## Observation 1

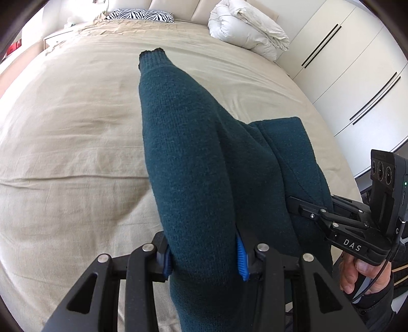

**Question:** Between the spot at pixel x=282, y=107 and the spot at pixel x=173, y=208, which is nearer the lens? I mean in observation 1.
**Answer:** the spot at pixel x=173, y=208

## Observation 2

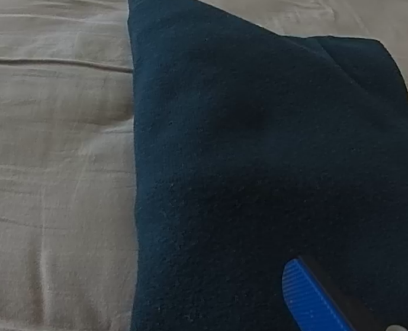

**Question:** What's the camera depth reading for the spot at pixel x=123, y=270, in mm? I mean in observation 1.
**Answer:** 59 millimetres

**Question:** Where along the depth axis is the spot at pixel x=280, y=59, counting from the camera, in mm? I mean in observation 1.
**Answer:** 1712 millimetres

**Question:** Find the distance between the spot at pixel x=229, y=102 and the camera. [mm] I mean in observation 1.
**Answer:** 380 millimetres

